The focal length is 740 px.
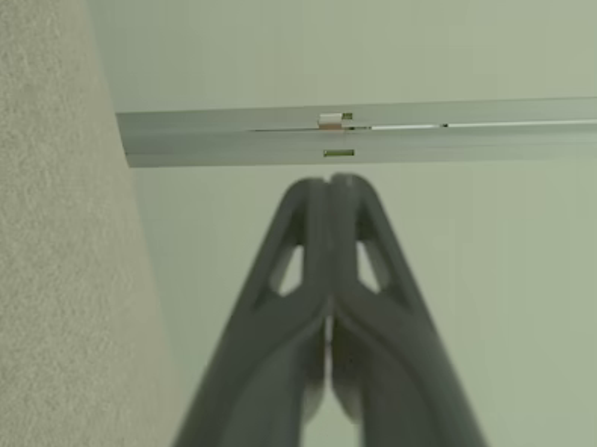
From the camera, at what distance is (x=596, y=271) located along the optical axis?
870 millimetres

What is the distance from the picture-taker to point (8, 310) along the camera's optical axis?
29.1cm

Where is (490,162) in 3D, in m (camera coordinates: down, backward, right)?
(-0.069, -0.797, 0.211)

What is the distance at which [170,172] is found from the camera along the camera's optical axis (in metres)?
0.848

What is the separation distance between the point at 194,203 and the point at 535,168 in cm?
39.0

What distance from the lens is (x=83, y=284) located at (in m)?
0.369

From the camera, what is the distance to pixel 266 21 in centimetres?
72.0

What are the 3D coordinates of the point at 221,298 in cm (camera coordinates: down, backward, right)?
(9.2, -93.9, -9.5)

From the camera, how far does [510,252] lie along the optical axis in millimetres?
868

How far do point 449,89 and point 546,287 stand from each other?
0.295m

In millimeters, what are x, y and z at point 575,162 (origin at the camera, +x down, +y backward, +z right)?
(-68, -790, 301)

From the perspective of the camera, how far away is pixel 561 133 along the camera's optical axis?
76.3 centimetres

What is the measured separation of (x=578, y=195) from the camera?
0.812m

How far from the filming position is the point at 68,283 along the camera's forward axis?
0.349 m

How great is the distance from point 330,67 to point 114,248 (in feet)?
1.312
